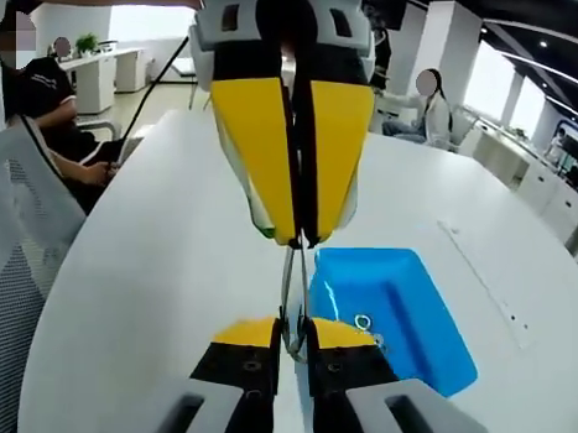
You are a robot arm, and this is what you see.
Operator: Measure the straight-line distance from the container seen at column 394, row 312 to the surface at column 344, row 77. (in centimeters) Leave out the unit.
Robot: 26.4
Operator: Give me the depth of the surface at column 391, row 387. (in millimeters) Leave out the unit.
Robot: 56
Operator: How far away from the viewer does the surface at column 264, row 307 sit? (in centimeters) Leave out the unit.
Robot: 24.9
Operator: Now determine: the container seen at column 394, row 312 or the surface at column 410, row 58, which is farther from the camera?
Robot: surface at column 410, row 58
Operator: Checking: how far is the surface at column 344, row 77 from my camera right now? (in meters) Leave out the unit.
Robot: 0.075
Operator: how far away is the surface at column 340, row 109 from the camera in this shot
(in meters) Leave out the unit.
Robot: 0.071
